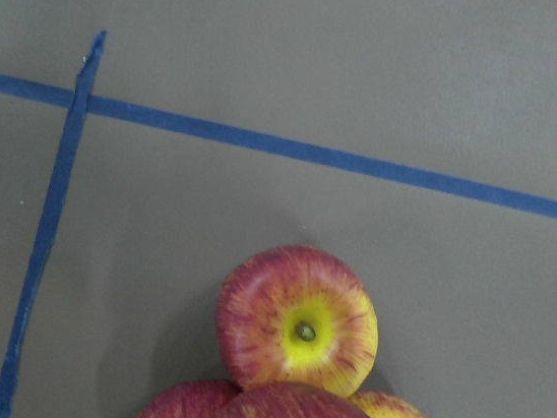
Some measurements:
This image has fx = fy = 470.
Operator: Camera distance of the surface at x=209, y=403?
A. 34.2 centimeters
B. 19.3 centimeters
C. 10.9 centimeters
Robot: B.
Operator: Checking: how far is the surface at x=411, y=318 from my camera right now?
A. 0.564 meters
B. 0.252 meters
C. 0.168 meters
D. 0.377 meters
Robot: B.
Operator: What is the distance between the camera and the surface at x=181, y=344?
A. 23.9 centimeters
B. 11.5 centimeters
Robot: A.
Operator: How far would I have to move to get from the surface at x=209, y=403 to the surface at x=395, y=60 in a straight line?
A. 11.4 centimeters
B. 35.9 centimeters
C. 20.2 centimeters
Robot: C.
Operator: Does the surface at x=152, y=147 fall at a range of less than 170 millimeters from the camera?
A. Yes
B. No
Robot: B.
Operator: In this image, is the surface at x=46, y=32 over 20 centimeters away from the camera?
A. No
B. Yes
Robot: B.
